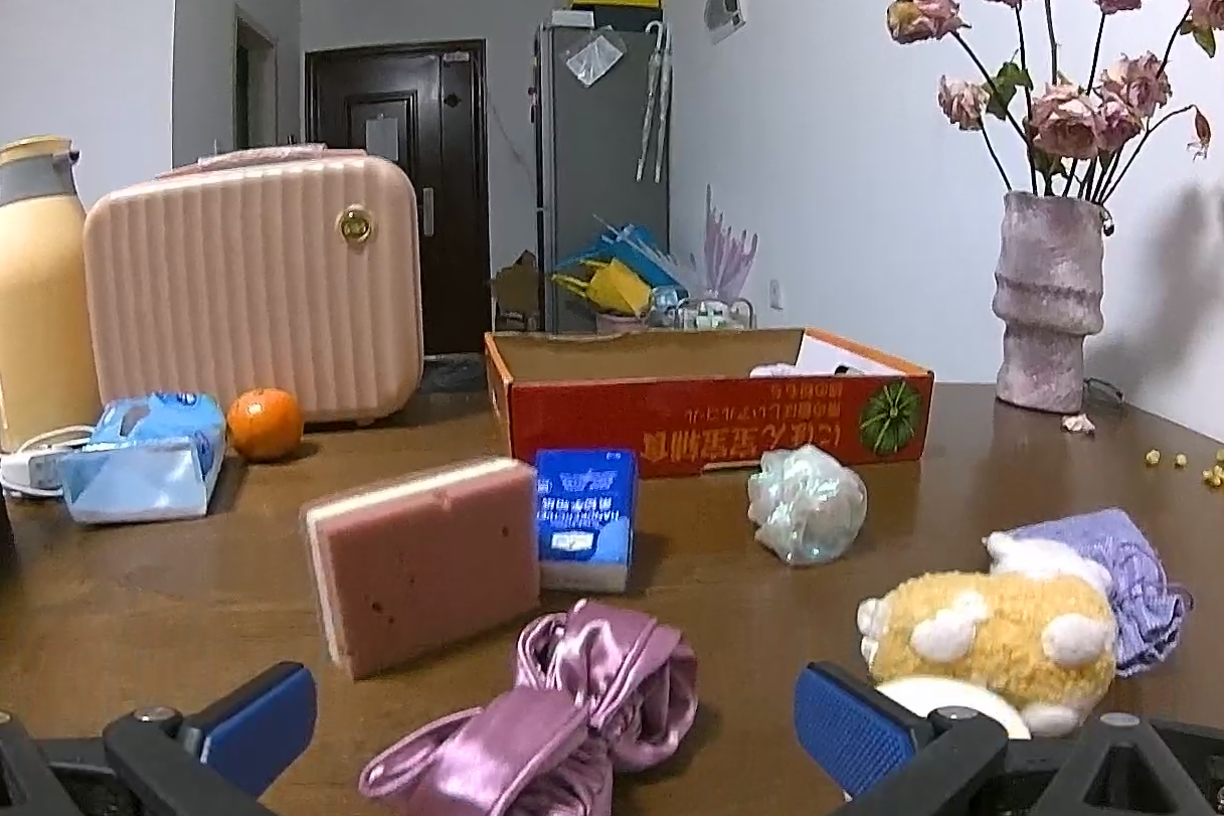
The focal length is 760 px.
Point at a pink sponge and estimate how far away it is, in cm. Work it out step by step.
Location: (424, 570)
Endpoints: (408, 477), (453, 644)
Apparent span = sqrt((453 - 408)^2 + (644 - 477)^2) = 173 px
Actual span ≈ 7.6 cm
Distance from the camera = focal length * actual span / apparent span = 760 * 7.6 / 173 = 33.4 cm
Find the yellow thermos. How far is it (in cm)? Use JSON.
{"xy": [32, 295], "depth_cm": 56.4}
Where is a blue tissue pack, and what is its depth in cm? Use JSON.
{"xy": [585, 516], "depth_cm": 37.0}
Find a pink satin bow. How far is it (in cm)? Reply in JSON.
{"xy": [550, 759], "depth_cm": 18.9}
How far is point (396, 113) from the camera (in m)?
4.400
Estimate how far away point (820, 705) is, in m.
0.127
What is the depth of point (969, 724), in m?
0.090
